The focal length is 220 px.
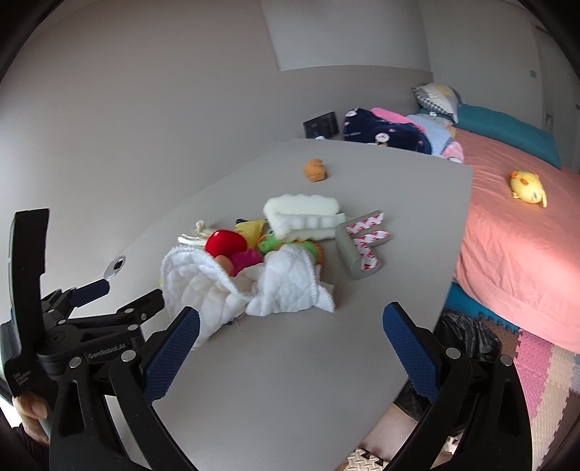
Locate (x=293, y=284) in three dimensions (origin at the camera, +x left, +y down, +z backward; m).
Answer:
(-0.002, 0.031, -0.172)

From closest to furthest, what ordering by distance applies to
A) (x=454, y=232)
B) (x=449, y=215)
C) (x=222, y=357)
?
1. (x=222, y=357)
2. (x=454, y=232)
3. (x=449, y=215)

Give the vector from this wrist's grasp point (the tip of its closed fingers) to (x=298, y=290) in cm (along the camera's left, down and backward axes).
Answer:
(-0.5, 0.0, -4.4)

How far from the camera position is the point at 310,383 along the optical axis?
0.149 metres

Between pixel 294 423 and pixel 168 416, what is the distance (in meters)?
0.120

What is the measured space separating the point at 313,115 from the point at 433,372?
0.745 metres

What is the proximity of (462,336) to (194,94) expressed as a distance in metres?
1.058

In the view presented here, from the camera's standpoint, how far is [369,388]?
5.30 inches

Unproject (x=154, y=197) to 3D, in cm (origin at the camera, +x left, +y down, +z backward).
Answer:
(28.8, -10.0, -39.8)

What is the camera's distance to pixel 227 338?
0.195 metres

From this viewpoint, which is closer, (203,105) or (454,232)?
(454,232)

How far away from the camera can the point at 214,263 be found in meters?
0.143

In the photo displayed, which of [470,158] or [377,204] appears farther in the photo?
[470,158]

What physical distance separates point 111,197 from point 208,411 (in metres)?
0.413

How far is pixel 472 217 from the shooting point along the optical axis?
612 mm

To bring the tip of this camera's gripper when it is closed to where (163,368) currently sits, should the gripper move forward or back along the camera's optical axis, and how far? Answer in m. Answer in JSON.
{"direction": "back", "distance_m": 0.064}

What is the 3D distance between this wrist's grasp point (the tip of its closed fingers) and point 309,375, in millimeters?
74

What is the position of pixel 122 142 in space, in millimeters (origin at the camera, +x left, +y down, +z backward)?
(325, -197, -303)

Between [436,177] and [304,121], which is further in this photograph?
[304,121]

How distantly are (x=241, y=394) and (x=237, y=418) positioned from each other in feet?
0.073

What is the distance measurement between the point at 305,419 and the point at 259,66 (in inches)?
26.62

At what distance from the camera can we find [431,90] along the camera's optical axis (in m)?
1.208

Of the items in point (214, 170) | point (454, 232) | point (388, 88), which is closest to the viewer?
point (454, 232)

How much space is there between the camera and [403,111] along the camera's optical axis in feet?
3.842

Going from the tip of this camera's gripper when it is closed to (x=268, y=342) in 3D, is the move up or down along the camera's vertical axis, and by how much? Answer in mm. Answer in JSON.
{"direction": "down", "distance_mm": 51}

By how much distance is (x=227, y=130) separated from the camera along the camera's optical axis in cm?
46.3

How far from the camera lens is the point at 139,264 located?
32.5 centimetres
